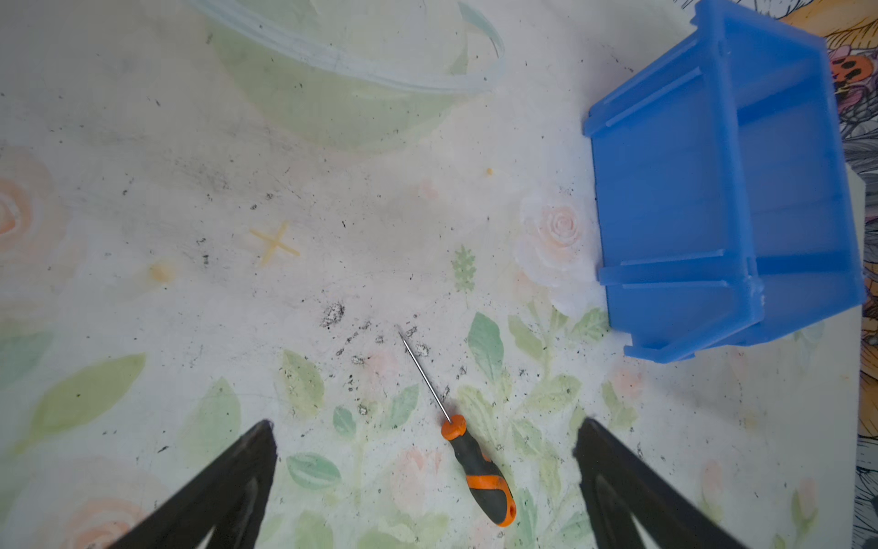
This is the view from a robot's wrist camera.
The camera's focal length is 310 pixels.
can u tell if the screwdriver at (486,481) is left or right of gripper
right

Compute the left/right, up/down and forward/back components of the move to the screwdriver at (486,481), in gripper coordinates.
right 1.6 inches, down 5.4 inches, forward 2.7 inches

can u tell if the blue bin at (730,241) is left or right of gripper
right

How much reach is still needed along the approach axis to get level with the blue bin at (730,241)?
4.6 inches

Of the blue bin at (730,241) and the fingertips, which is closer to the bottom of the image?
the fingertips

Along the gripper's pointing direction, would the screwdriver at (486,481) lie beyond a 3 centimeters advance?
yes

